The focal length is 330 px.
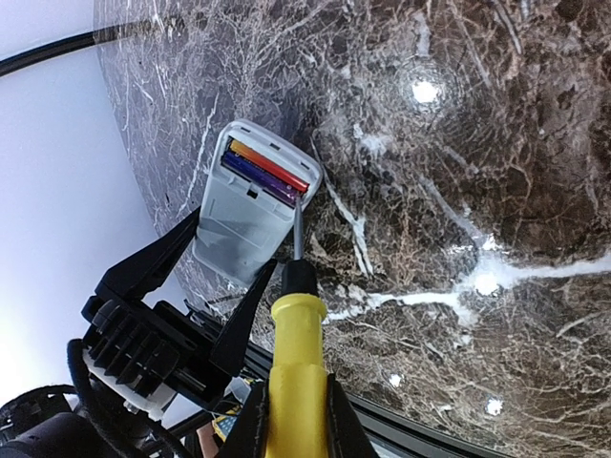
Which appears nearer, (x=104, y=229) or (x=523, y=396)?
(x=523, y=396)

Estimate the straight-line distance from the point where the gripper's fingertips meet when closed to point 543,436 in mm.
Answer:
72

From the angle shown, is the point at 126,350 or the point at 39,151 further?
the point at 39,151

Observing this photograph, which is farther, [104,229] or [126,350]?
[104,229]

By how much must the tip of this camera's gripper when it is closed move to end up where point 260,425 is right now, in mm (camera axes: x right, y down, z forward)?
(-9, -5, -25)

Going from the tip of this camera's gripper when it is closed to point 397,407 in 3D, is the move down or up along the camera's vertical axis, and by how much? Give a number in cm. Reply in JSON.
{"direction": "down", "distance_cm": 6.4}

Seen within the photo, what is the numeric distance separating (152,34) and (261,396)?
1.109 feet

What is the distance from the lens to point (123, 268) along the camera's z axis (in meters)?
0.177

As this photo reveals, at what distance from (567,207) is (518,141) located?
2.4cm

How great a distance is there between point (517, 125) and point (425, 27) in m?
0.042

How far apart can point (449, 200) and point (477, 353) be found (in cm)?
6.9

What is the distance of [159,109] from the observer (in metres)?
0.329

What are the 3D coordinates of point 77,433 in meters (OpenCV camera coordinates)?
(-0.046, 0.043, 0.049)

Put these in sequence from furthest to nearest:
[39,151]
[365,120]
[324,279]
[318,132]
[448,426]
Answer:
[39,151], [324,279], [318,132], [365,120], [448,426]

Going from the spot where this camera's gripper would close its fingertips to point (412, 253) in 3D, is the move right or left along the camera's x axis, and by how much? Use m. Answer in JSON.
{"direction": "right", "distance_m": 0.048}

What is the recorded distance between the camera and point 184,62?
234 mm

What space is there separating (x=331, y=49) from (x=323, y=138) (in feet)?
0.138

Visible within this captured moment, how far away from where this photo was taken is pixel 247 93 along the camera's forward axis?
0.180 metres

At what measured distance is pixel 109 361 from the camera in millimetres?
98

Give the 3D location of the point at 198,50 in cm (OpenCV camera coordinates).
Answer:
(-7.2, -13.1, 20.7)

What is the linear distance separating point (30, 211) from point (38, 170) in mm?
97

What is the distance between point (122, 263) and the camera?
0.583 feet

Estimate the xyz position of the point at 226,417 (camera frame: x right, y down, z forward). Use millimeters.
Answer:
(-181, 483, 736)

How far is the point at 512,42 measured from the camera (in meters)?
0.066

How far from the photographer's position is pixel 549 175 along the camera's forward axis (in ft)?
0.242

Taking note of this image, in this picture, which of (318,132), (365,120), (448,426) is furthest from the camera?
(318,132)

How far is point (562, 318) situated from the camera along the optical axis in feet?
0.270
